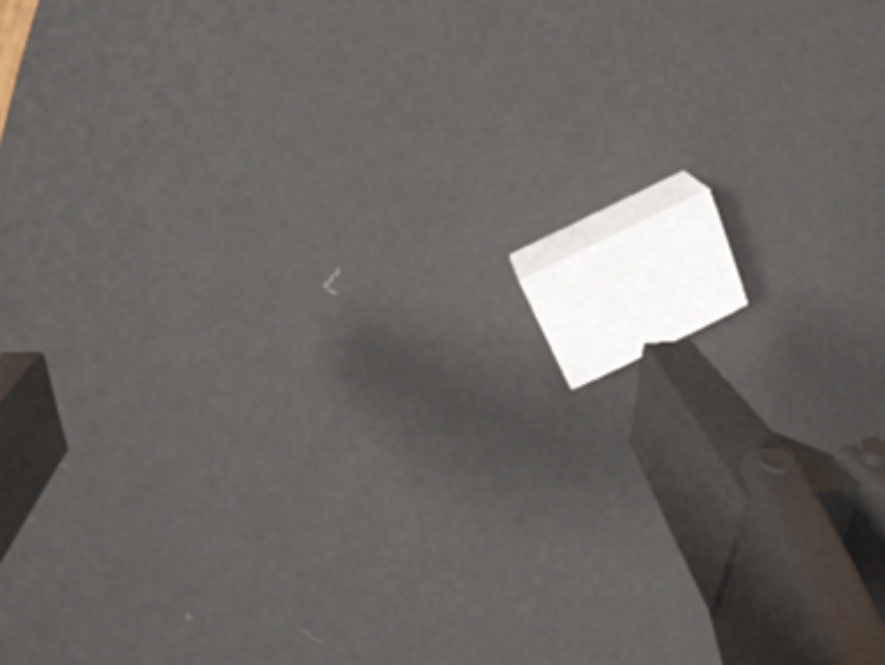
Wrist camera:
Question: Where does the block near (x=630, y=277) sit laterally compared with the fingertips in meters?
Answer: 0.063 metres to the right

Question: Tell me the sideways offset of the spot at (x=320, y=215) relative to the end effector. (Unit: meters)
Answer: 0.008 metres to the left

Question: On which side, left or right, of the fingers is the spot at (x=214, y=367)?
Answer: left

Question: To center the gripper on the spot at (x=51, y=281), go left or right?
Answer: left

